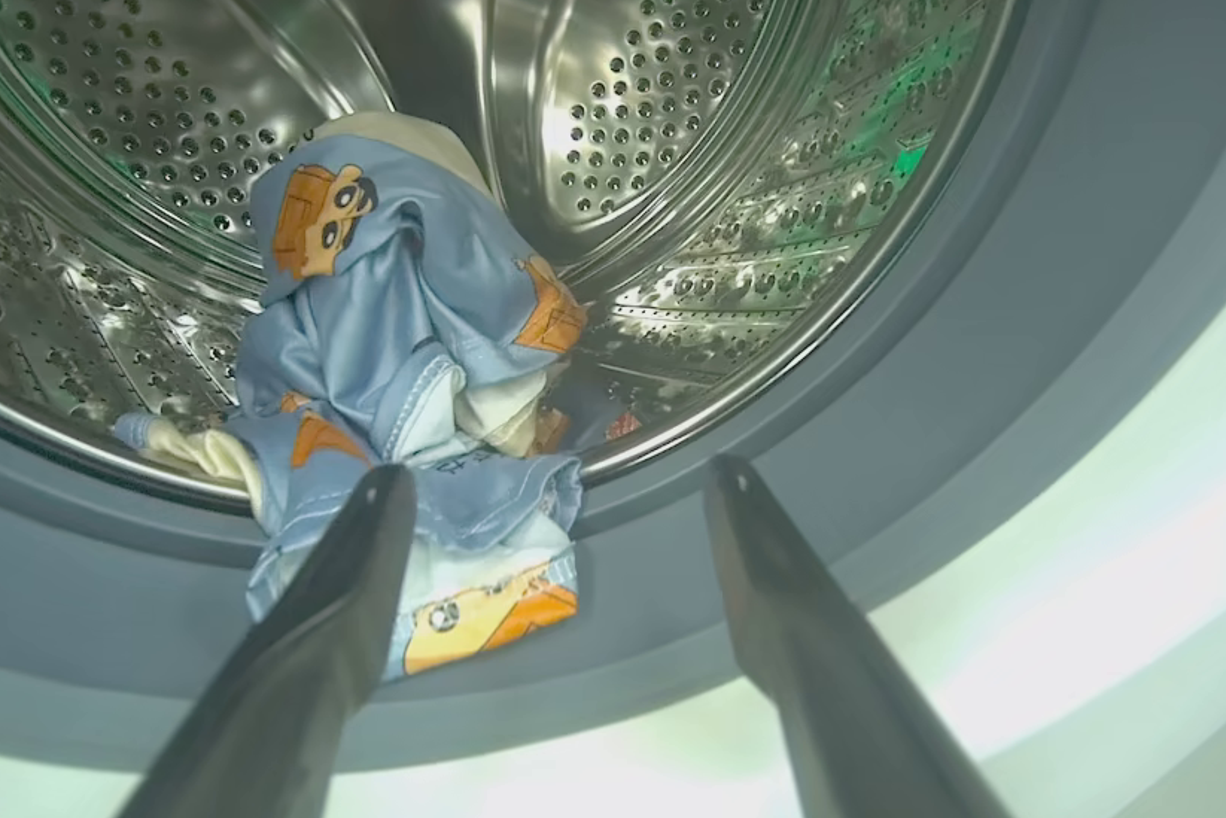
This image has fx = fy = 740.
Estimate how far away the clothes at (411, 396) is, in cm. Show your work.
Real span ~ 13.2 cm
Opposite edges: (255, 514), (563, 283)
Span in pixels = sqrt((563 - 255)**2 + (514 - 283)**2) = 385 px
Distance from the camera = focal length * real span / span in pixels = 740 * 13.2 / 385 = 25.4 cm
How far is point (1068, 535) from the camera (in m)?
0.18
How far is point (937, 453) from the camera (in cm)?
16.8
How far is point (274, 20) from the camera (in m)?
0.41
